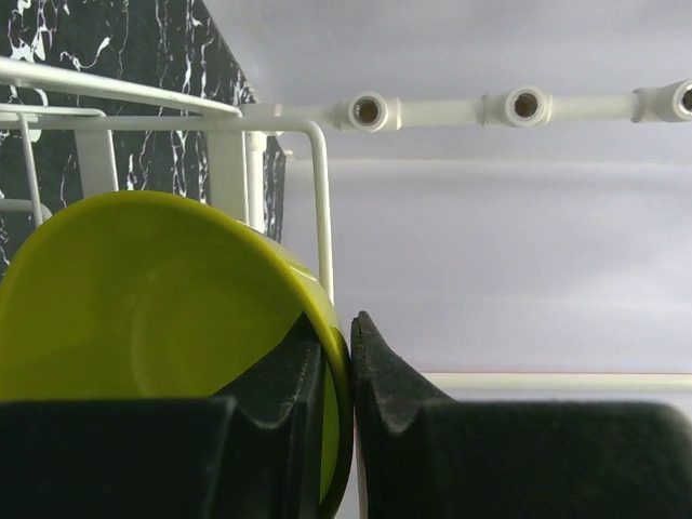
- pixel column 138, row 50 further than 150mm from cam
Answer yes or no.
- yes
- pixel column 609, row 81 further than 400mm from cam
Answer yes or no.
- yes
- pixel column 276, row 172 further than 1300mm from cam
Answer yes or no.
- no
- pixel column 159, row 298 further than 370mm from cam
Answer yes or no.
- no
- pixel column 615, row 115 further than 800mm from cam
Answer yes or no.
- no
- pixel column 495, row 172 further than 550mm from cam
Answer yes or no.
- yes
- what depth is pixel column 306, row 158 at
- approximately 837mm
